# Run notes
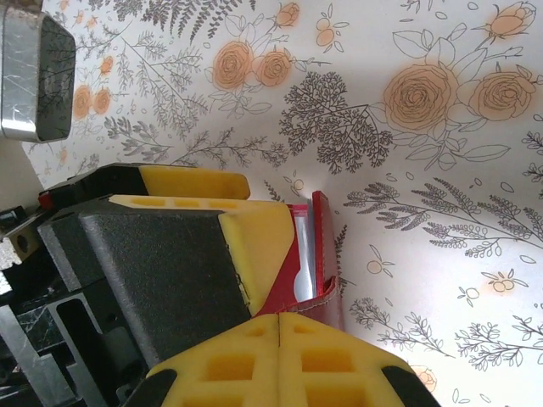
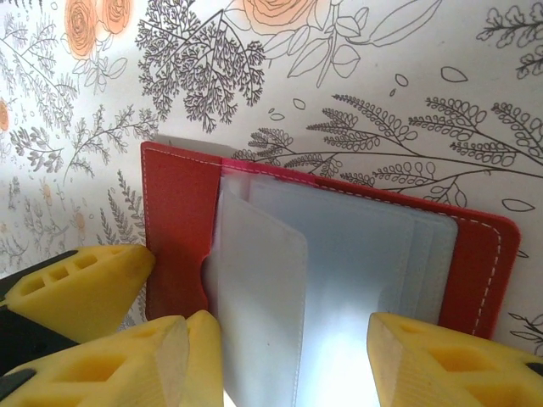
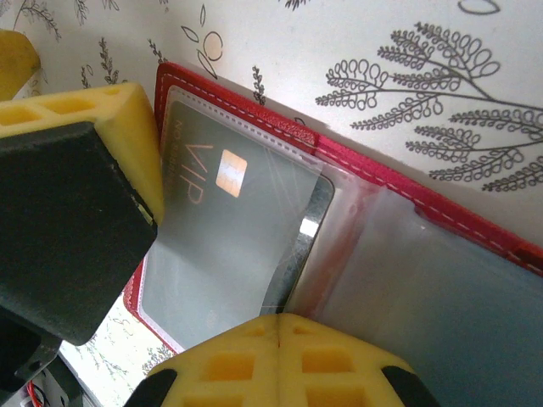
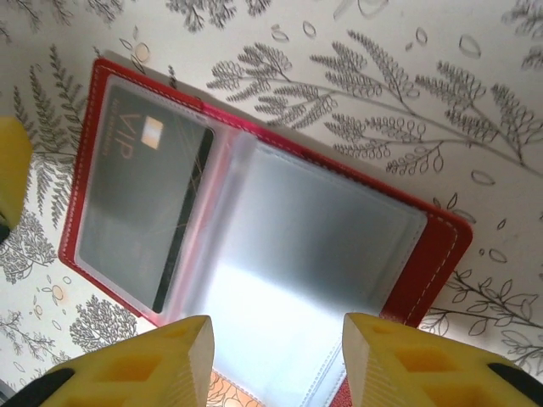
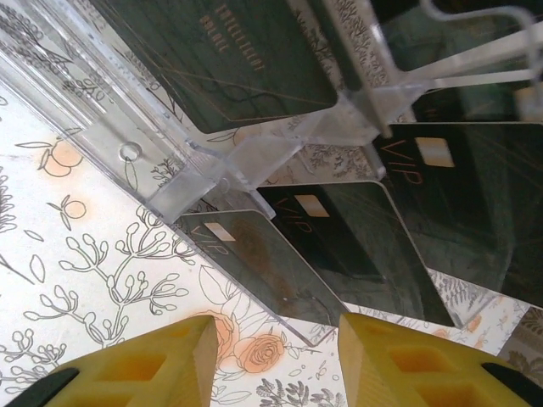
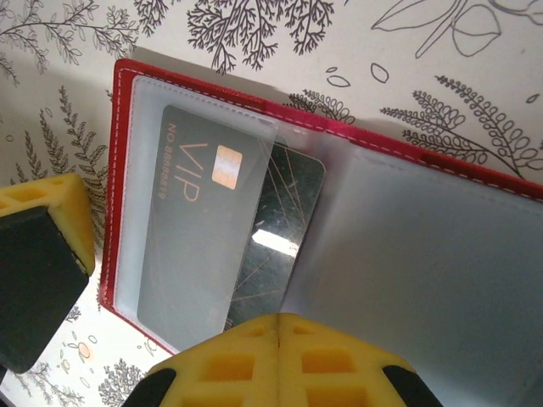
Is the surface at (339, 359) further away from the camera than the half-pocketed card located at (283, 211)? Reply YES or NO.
NO.

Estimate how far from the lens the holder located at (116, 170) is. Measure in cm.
~12.2 cm.

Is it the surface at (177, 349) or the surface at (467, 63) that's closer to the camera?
The surface at (467, 63).

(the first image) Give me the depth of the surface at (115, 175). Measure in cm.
~17.9 cm.

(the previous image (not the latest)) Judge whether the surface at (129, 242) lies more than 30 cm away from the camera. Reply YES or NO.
NO.

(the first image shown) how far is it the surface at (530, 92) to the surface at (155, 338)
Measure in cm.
~20.2 cm.

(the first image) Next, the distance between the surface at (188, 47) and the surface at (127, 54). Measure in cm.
~8.9 cm.

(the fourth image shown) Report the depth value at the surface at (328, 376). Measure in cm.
~12.6 cm.

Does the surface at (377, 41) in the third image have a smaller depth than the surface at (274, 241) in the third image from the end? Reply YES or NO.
YES.

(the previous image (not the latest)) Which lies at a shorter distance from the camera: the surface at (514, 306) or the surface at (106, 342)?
The surface at (106, 342).

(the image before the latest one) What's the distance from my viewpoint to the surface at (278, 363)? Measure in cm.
~19.6 cm.

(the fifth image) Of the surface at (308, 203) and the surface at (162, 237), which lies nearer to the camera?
The surface at (308, 203).

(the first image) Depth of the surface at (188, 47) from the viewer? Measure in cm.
~29.2 cm.

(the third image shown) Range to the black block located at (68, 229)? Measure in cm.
~7.0 cm.

